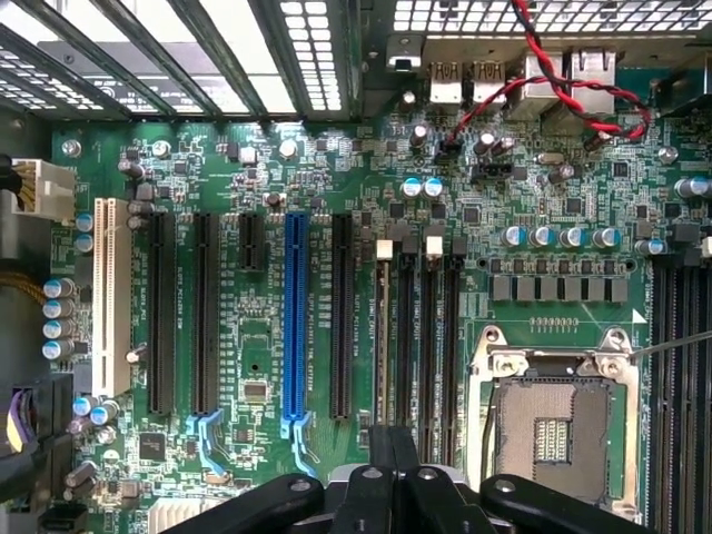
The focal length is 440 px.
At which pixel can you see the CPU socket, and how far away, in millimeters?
[556, 428], 197 millimeters

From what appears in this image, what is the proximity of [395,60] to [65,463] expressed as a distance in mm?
227

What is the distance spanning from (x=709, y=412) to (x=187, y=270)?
24.5cm

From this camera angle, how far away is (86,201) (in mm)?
201

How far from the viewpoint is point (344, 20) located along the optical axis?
0.119 metres

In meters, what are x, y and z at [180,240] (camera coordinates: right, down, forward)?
(-0.080, -0.014, 0.201)

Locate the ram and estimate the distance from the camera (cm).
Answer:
[385,334], 19.7 cm

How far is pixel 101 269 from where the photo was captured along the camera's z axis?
0.187m

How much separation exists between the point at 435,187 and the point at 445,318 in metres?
0.059

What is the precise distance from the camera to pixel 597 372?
0.641 ft

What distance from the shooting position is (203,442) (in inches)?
7.39

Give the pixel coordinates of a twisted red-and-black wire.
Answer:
(556,78)

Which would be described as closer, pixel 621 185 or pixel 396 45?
pixel 396 45

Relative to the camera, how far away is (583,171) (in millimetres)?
197

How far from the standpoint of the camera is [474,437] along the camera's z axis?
19.8cm

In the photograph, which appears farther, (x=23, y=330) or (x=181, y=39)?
(x=23, y=330)

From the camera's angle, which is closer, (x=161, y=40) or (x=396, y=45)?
(x=161, y=40)

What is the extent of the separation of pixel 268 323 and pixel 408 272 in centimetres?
6.8

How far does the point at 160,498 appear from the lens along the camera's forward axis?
0.200m

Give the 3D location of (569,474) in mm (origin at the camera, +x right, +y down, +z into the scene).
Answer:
(97, 92, 197)
